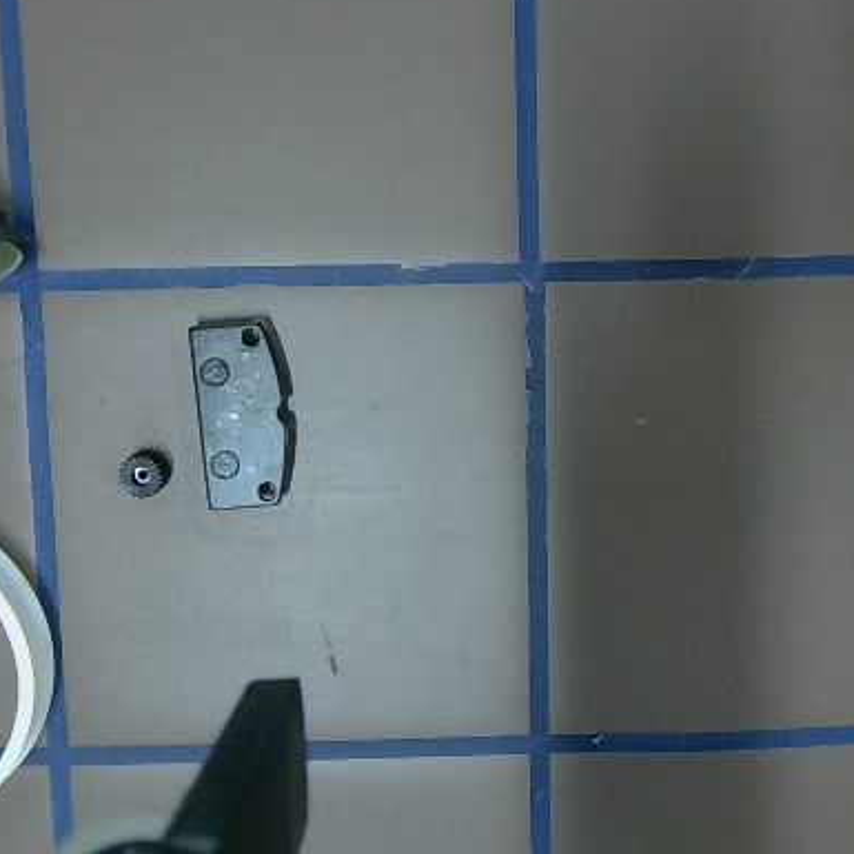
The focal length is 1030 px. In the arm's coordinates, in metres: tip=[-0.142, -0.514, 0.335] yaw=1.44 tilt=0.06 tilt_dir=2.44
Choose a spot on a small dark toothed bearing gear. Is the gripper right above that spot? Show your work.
Small dark toothed bearing gear: at (143, 471)
Where the gripper would land: (540, 400)
Error right in the picture ≈ -0.193 m
Error up in the picture ≈ -0.029 m
Picture right, in the arm's axes = (cos(yaw), sin(yaw)) = (cos(1.44), sin(1.44)) = (0.130, 0.991)
Picture up, in the arm's axes = (-sin(yaw), cos(yaw)) = (-0.991, 0.130)
Move = error right × picture right + error up × picture up = -0.193 × (0.130, 0.991) + (-0.029) × (-0.991, 0.130) = (0.004, -0.195) m
Goal = tip + move = (-0.142, -0.514) + (0.004, -0.195) = (-0.138, -0.709) m
Distance to move = √(0.004² + (-0.195)²) = 0.195 m
Lined up (within 0.02 m)? 0.195 ≥ 0.02, so no
